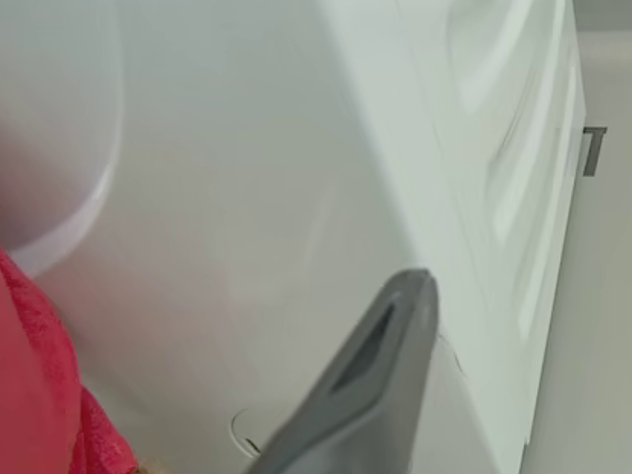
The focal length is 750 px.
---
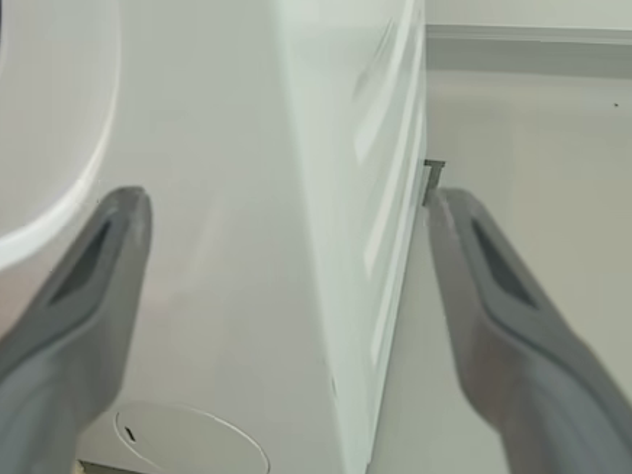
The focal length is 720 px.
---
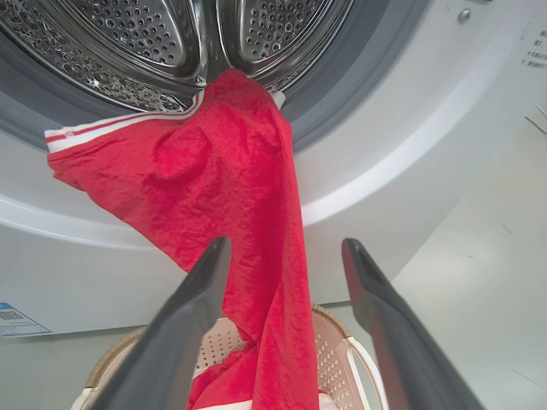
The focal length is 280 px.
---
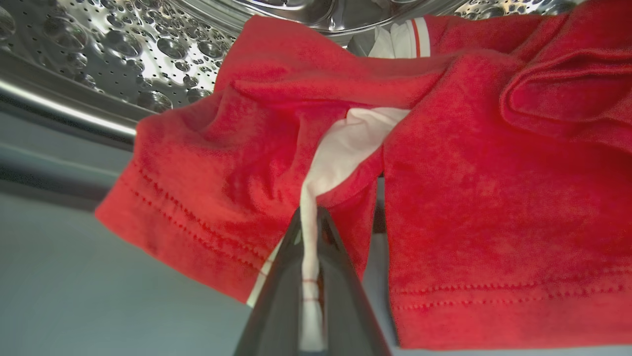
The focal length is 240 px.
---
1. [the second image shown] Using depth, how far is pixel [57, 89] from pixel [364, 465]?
34.7 cm
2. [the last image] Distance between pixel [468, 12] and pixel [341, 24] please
16.0 cm
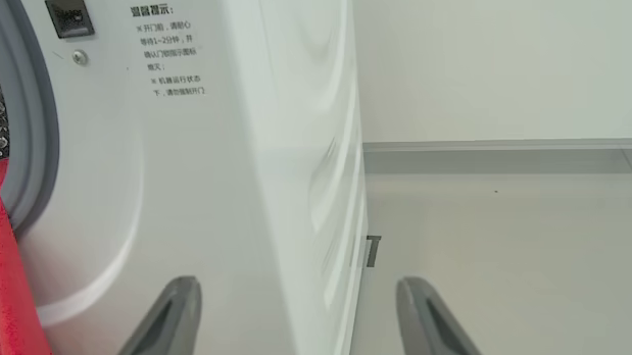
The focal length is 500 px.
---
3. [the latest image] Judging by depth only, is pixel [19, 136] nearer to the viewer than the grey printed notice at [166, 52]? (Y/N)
N
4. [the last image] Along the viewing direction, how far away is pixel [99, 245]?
35.2 cm
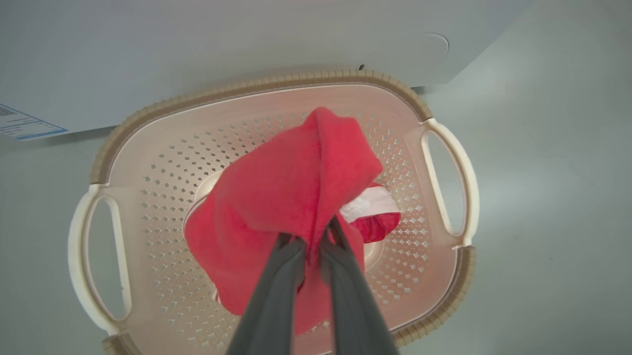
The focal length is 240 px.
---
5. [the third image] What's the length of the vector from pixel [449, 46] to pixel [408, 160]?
8.8 cm
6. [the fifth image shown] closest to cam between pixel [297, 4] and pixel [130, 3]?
pixel [130, 3]
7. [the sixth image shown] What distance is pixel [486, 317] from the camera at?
39.7 cm
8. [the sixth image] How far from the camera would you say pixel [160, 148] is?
22.1 cm
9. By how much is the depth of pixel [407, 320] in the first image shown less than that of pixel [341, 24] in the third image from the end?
23.2 cm
